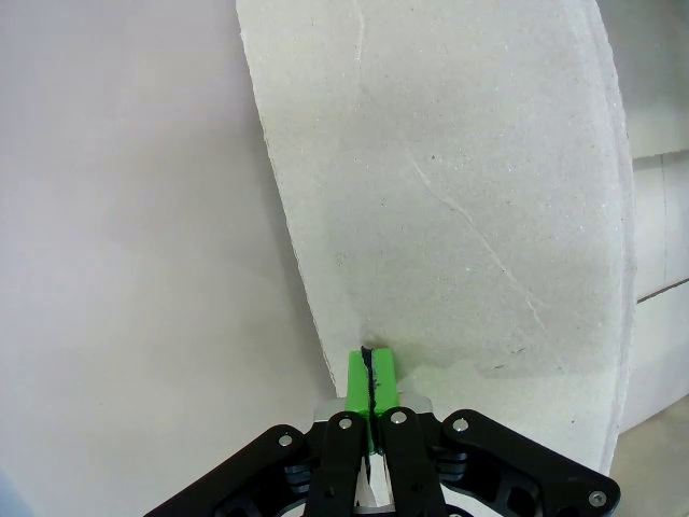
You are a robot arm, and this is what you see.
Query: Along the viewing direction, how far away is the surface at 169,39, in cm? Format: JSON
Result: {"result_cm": 15.6}
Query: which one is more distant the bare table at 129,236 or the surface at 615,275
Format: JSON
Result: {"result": "bare table at 129,236"}
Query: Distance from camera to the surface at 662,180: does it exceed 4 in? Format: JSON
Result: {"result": true}
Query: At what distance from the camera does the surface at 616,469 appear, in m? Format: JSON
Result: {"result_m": 0.212}
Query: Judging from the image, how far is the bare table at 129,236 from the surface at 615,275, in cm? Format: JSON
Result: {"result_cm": 22.0}
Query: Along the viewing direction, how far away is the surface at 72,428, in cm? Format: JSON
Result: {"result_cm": 21.5}
